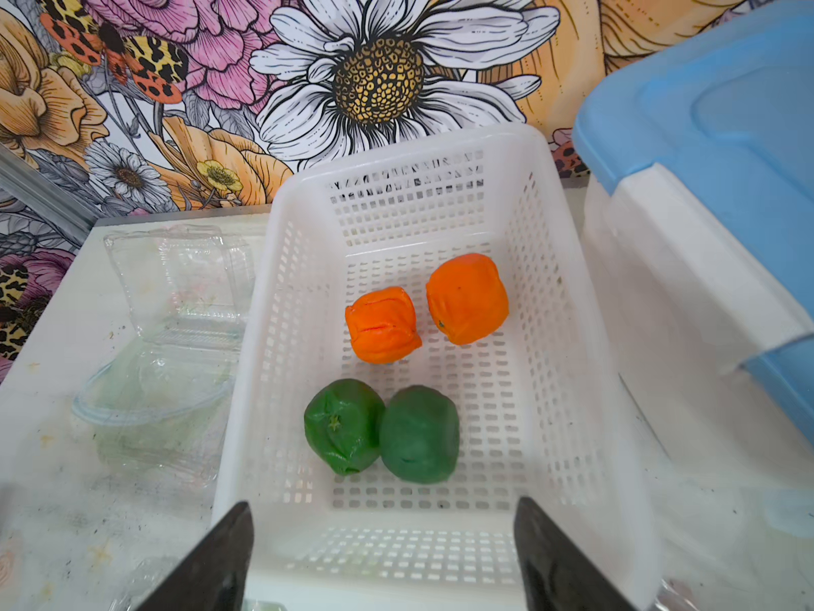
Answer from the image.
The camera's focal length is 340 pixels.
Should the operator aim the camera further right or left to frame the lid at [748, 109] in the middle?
right
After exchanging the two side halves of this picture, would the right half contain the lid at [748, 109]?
no
